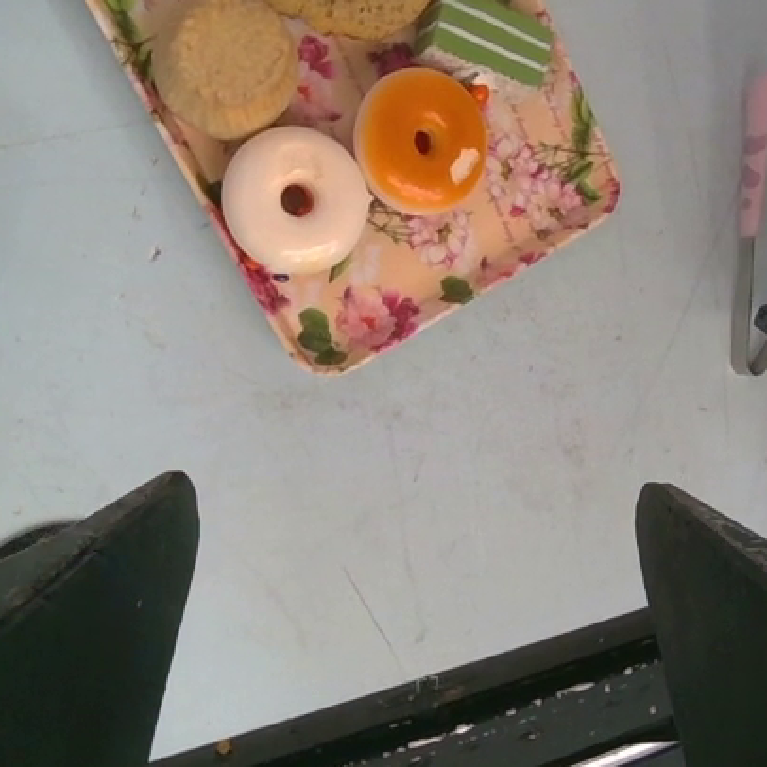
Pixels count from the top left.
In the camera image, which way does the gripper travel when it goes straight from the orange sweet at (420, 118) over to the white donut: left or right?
left

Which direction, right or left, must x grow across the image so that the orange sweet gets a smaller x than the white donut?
left

